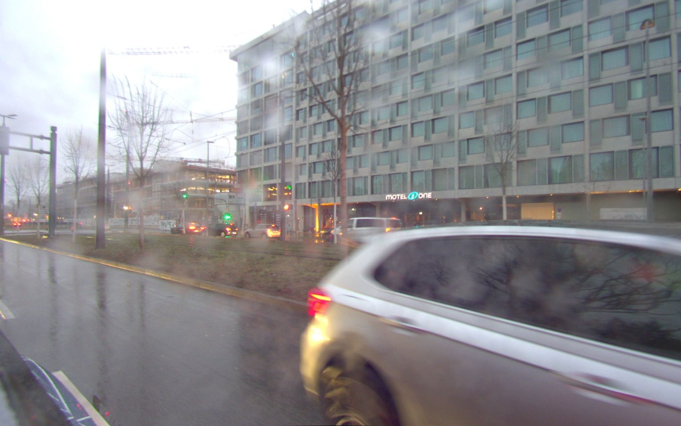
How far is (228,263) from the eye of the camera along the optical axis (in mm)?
11892

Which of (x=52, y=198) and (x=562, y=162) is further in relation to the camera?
(x=562, y=162)

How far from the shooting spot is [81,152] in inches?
816

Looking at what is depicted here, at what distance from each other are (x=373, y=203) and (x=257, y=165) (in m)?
28.4

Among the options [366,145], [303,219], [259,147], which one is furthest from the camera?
[259,147]

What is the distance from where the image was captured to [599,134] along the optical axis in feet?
98.4

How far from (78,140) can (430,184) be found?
106 ft

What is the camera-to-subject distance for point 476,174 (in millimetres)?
36774

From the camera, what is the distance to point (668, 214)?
2861 centimetres

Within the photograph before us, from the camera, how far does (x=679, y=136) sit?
26715 mm

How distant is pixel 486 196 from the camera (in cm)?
3587

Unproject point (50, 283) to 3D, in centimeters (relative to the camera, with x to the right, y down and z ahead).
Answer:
(-683, 167, 849)

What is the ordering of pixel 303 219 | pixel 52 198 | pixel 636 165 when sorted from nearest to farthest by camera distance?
1. pixel 52 198
2. pixel 636 165
3. pixel 303 219

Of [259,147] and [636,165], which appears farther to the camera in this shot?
[259,147]

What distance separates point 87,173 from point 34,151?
540cm

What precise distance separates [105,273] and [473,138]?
35473mm

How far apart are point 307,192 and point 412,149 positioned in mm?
17961

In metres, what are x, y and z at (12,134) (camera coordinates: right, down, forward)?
(-19.97, -4.64, 21.92)

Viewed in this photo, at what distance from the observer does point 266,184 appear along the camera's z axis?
62.9 metres

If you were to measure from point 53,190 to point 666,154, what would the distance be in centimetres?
4456

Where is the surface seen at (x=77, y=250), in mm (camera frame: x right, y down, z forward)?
(-12462, 1799, 17130)

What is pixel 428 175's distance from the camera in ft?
132

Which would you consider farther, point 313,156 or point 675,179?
point 313,156
